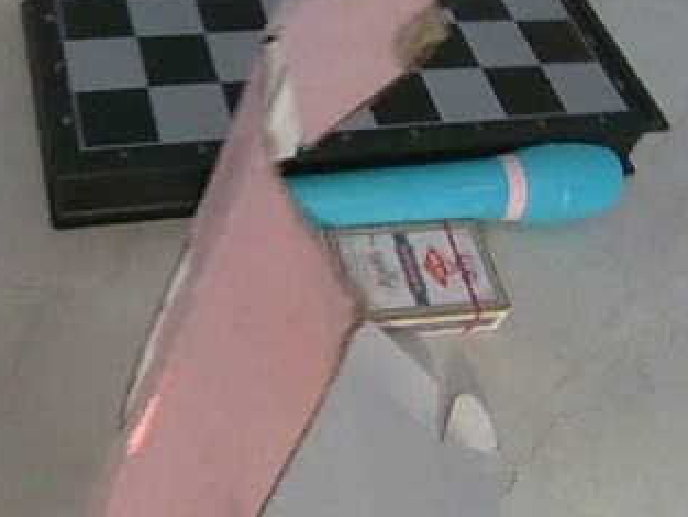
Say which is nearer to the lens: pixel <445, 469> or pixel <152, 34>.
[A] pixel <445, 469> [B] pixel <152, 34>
A
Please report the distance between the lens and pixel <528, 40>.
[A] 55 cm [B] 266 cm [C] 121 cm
A
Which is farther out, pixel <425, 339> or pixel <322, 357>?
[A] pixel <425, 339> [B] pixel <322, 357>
A
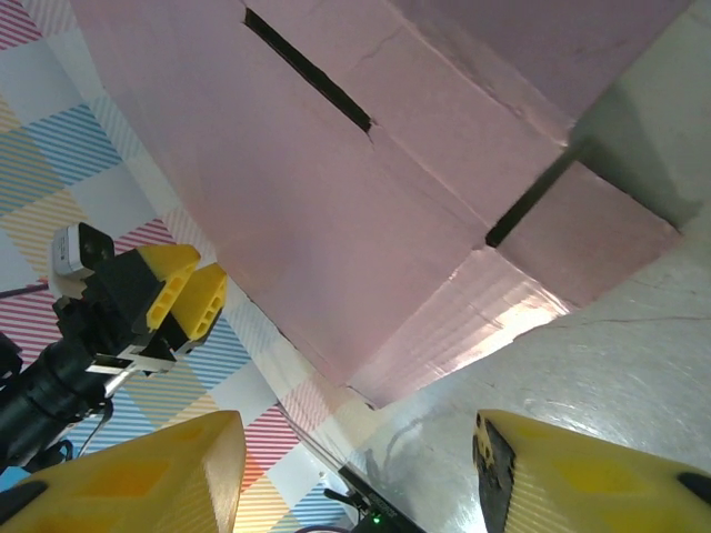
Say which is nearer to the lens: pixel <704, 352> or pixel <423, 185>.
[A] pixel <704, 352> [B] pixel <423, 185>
A
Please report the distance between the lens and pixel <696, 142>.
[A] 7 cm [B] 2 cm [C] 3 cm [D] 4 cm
A
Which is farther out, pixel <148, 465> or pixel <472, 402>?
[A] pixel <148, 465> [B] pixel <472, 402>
B
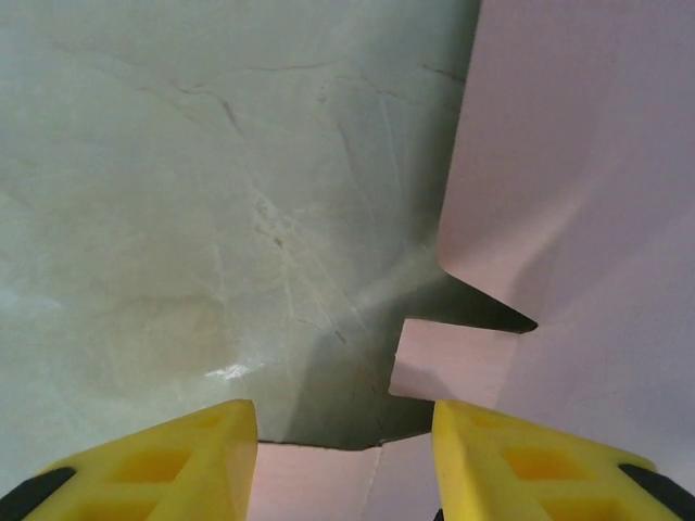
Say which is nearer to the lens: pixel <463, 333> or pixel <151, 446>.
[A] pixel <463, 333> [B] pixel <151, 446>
B
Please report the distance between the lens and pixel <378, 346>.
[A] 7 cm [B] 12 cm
B
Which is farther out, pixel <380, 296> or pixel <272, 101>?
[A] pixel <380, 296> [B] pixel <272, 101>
A
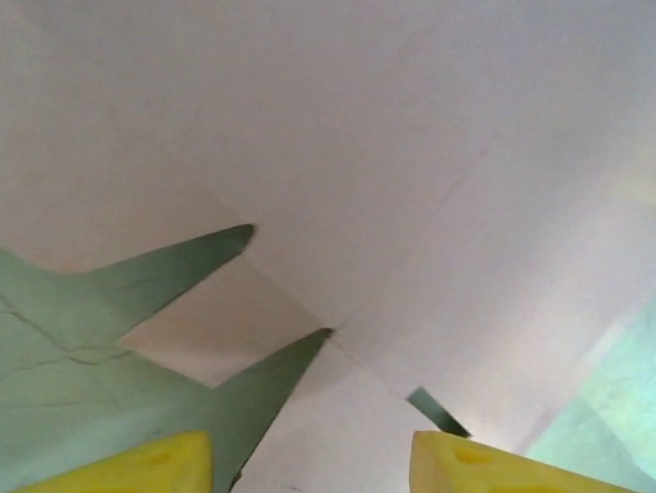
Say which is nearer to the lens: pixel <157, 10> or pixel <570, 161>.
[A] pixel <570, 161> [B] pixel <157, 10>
B
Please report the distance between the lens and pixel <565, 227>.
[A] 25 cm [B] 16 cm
B
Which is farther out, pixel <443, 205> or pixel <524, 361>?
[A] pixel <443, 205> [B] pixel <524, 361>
B
